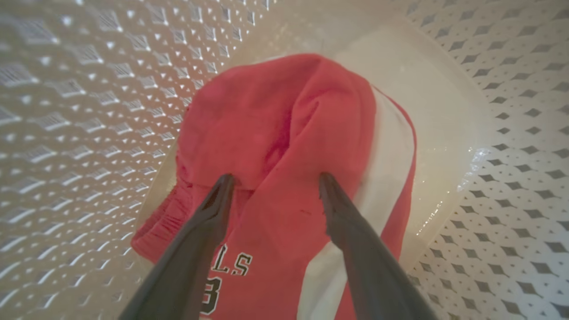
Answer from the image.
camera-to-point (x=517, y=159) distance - 12.5 cm
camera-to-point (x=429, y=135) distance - 15.6 cm
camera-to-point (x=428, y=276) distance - 14.8 cm
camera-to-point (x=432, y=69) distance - 13.3 cm
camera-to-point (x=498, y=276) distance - 11.8 cm
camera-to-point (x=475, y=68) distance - 11.5 cm
